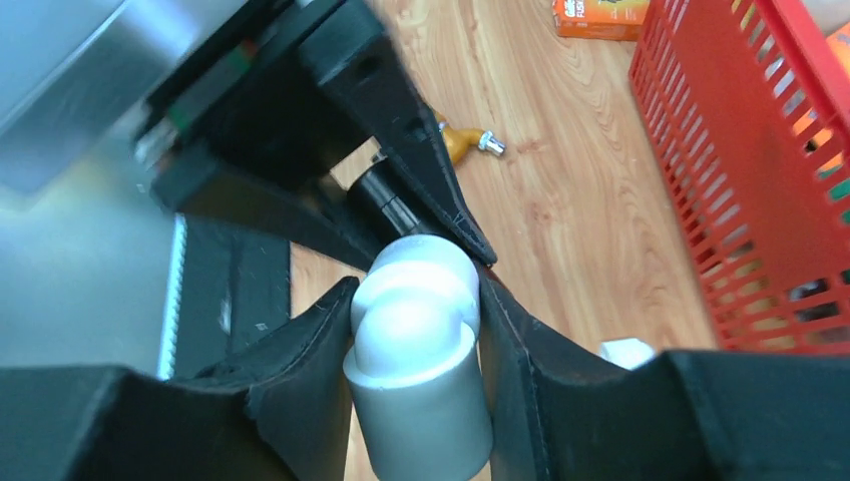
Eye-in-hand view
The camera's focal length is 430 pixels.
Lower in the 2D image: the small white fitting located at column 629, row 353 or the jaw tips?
the small white fitting located at column 629, row 353

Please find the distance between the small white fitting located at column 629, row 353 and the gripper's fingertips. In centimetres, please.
30.4

